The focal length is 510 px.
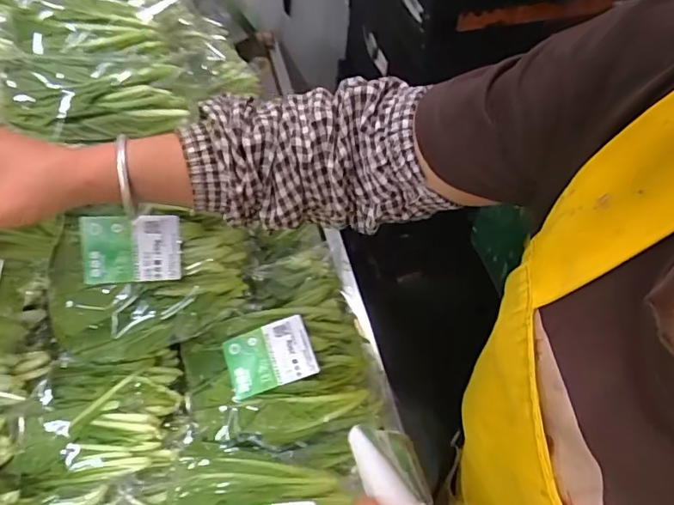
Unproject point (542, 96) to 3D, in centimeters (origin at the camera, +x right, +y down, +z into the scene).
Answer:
(11.0, -8.4, 27.6)

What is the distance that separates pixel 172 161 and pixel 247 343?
0.631 ft

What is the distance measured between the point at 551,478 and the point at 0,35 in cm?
67.1

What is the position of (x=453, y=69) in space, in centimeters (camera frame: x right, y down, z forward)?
(15.3, -24.1, 67.6)

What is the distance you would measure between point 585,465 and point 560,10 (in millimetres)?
585

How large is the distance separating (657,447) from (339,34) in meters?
0.911

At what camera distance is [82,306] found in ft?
1.484

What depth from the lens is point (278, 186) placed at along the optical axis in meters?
0.385

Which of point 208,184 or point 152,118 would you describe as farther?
point 152,118

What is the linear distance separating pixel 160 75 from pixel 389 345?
97.9 cm

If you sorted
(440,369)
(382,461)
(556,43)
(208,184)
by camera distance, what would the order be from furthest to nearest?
(440,369) > (208,184) > (382,461) > (556,43)

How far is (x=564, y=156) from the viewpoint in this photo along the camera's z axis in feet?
0.879

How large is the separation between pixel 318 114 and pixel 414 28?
0.347 metres

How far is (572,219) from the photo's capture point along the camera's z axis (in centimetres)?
26.2

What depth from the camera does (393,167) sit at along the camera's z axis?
36.6 cm

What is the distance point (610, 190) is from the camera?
247 mm

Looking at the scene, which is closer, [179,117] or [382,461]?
[382,461]

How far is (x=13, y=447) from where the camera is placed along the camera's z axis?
43.7cm

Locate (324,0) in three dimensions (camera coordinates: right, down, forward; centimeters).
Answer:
(-2.2, -45.1, 92.0)

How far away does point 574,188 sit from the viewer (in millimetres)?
262

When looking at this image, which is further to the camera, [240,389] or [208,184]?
[240,389]

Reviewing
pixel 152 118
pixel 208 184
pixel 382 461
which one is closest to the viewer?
pixel 382 461

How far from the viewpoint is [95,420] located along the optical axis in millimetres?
457
